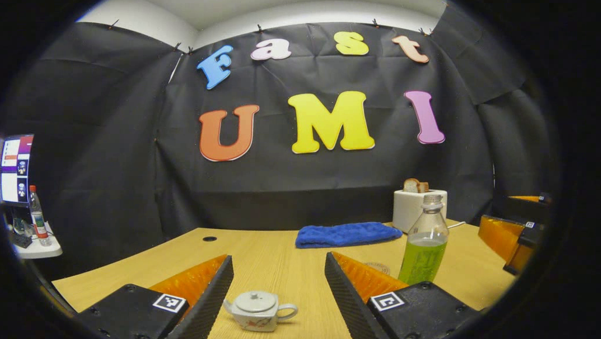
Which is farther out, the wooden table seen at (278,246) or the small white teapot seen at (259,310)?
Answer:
The wooden table.
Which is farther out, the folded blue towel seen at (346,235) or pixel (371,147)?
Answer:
Pixel (371,147).
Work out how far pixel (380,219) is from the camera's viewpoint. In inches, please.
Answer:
26 in.
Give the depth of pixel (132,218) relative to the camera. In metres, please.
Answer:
0.56 m.
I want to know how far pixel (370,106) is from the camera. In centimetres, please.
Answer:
72 cm.
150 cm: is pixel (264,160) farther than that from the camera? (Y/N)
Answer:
N.
